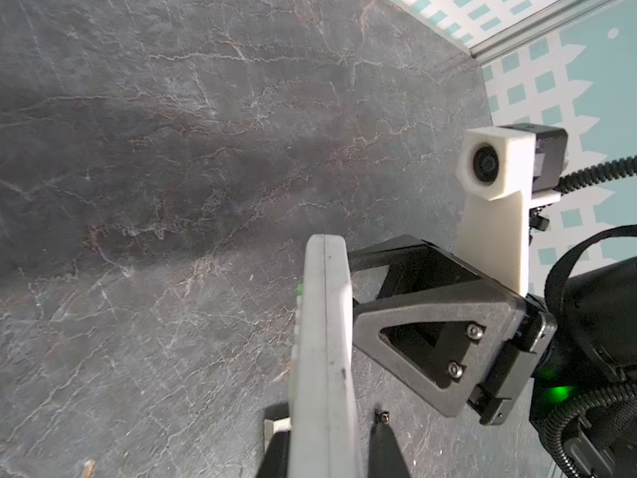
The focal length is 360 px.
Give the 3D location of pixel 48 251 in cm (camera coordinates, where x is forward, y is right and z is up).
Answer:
(16.6, -12.0, -0.5)

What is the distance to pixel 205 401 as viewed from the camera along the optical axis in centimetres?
20.6

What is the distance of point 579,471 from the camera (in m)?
0.245

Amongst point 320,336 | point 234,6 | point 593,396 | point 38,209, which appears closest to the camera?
point 320,336

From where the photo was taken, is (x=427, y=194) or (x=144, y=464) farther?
(x=427, y=194)

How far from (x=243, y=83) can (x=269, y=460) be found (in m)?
0.239

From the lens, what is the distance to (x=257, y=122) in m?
0.265

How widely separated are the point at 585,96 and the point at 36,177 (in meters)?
0.780

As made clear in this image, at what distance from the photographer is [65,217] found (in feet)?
0.566

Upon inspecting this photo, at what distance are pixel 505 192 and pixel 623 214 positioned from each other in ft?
1.981

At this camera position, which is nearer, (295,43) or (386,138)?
(295,43)

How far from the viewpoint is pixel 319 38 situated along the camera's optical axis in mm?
333

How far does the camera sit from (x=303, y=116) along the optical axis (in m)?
0.302

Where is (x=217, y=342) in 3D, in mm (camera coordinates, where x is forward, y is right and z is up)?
(216, -59, -57)

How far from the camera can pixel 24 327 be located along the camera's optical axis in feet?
0.511

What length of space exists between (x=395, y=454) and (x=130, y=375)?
15.0 centimetres

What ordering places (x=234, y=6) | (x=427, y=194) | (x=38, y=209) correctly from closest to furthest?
(x=38, y=209) → (x=234, y=6) → (x=427, y=194)

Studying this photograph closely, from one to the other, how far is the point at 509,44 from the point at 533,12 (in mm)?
57

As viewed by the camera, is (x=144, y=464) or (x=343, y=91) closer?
(x=144, y=464)

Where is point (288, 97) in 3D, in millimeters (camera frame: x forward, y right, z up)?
(293, -23, 105)

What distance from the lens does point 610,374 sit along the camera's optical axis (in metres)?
0.205

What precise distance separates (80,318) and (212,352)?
0.071m

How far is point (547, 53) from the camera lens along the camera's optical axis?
2.157 ft
